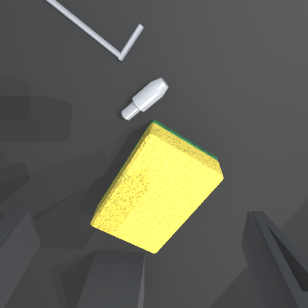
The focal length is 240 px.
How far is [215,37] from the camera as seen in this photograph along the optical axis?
0.149 meters

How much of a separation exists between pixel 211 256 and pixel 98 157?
155mm

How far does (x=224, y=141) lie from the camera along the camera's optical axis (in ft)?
0.599

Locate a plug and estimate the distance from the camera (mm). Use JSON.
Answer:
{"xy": [145, 98], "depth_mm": 159}

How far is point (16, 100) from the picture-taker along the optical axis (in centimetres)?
18.0

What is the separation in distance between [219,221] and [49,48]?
196 millimetres

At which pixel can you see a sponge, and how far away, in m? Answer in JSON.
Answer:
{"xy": [156, 188], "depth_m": 0.171}

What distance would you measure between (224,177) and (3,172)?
188 mm

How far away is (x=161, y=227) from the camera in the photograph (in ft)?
0.618

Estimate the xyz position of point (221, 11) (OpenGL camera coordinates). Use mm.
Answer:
(41, 87, -142)

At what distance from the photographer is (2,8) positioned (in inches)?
6.00

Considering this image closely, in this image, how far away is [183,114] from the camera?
0.574 feet

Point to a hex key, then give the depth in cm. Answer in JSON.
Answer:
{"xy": [96, 35], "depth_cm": 15.2}

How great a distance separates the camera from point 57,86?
6.80 inches

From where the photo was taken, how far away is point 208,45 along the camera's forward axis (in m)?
0.152

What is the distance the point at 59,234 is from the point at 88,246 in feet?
0.101

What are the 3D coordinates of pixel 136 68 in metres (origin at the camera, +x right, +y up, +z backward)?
(-0.012, 0.058, -0.162)
